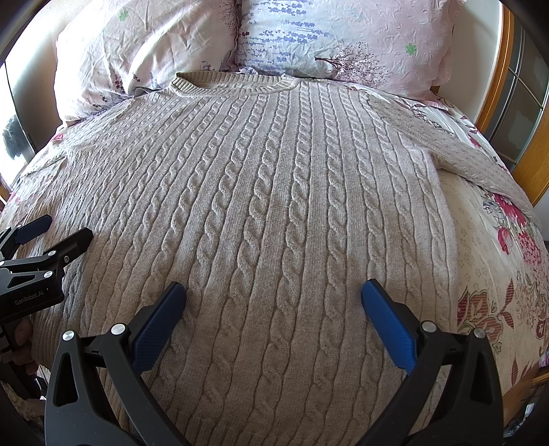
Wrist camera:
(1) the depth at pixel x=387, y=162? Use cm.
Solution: about 15.9 cm
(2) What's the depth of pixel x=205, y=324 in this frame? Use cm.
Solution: about 9.2 cm
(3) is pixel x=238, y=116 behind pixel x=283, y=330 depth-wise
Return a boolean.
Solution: true
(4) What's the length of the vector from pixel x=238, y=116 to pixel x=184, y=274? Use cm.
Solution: about 18.6 cm
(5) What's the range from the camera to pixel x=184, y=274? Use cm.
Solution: about 10.7 cm
